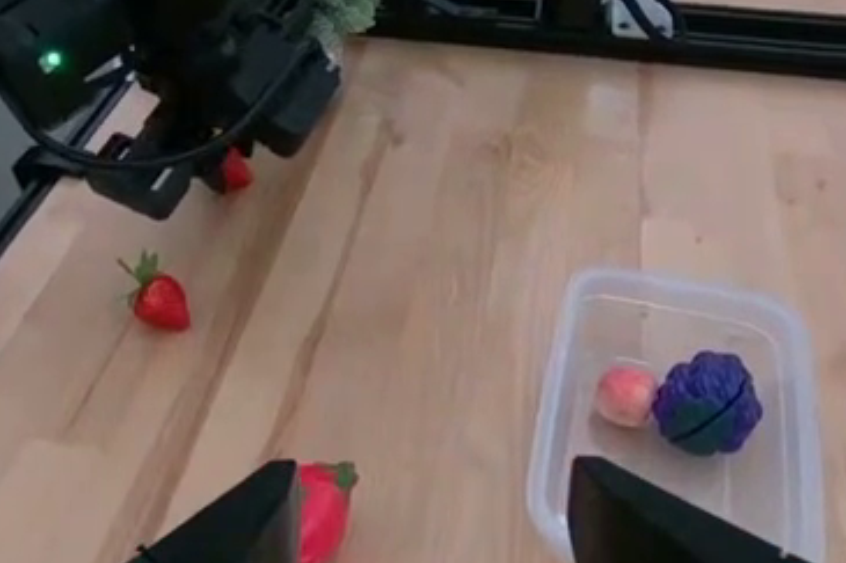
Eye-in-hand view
[INFO] estimated depth of the purple fruit at (705,399): 36.3 cm
[INFO] forward distance from the fingertips along the gripper's axis to the pink fruit at (622,395): 26.2 cm
[INFO] the purple fruit at (705,399) lateral position vs fingertips: right 15.6 cm
[INFO] the pink fruit at (622,395) side-to-side offset from the fingertips: right 12.4 cm
